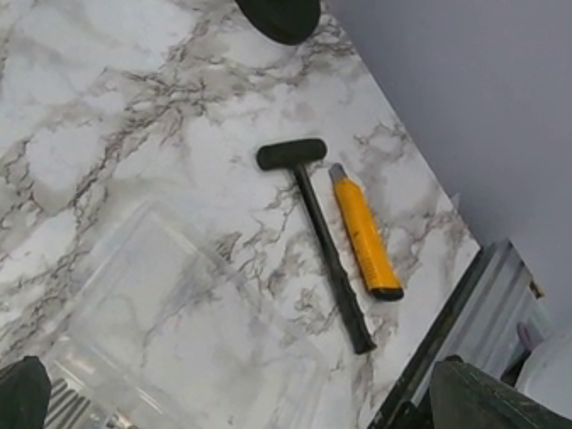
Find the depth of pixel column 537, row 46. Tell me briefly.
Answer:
The distance between the lens and pixel column 537, row 46 is 27.5 inches.
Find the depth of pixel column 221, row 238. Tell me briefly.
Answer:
The distance between the lens and pixel column 221, row 238 is 21.3 inches.
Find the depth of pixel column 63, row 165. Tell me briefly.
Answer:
The distance between the lens and pixel column 63, row 165 is 18.5 inches.
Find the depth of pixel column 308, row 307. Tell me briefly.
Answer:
The distance between the lens and pixel column 308, row 307 is 22.8 inches.
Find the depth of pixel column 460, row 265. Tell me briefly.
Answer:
The distance between the lens and pixel column 460, row 265 is 29.9 inches.
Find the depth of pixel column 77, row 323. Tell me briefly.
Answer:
The distance between the lens and pixel column 77, row 323 is 17.1 inches.
